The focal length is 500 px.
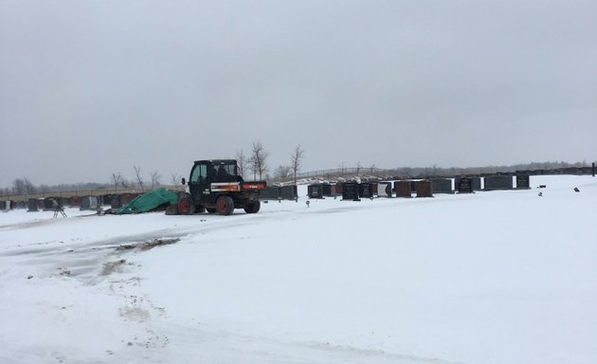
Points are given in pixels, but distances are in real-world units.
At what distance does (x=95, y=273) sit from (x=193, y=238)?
4774mm

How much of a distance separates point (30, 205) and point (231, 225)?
100ft

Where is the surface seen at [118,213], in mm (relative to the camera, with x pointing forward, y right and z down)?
(28578, -10256, 1813)

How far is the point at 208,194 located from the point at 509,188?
2333 cm

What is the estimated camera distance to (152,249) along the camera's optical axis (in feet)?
41.8

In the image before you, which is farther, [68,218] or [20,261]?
[68,218]

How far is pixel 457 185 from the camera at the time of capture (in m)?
36.9

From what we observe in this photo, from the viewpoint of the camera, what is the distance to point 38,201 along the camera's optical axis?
1708 inches

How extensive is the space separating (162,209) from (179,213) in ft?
14.0

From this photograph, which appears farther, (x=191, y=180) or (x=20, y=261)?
(x=191, y=180)

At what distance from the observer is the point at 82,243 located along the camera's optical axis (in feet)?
49.2

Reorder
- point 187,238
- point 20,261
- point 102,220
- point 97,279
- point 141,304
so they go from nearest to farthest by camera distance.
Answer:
point 141,304
point 97,279
point 20,261
point 187,238
point 102,220

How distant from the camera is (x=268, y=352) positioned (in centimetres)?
536

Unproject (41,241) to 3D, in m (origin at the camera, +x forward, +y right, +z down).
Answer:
(16.23, -8.35, 1.92)

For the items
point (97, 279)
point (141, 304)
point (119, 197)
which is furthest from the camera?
point (119, 197)

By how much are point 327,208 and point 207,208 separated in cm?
600

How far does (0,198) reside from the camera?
249 ft

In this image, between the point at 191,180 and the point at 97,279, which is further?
the point at 191,180

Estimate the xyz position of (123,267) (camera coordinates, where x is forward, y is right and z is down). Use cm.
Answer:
(1030, -360, 176)

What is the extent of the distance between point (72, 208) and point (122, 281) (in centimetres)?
3922

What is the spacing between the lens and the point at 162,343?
18.7ft

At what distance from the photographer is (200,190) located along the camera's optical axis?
24.2 metres

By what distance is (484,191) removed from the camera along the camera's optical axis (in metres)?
36.2
